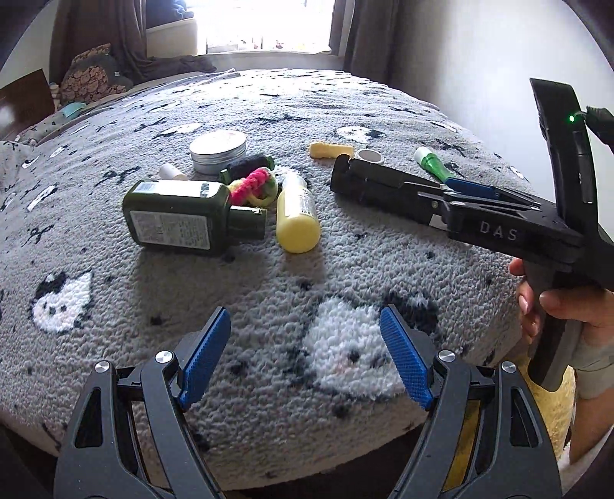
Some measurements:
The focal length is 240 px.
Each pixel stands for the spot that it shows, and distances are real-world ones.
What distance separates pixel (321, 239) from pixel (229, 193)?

7.7 cm

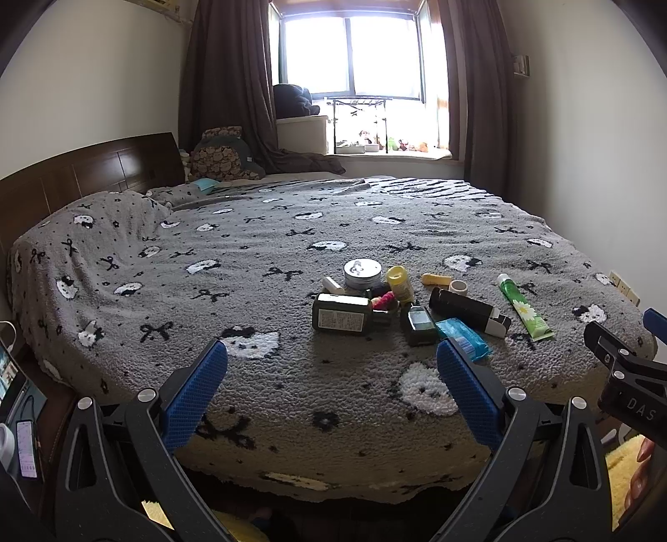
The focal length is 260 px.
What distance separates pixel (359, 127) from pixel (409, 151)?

51.3 cm

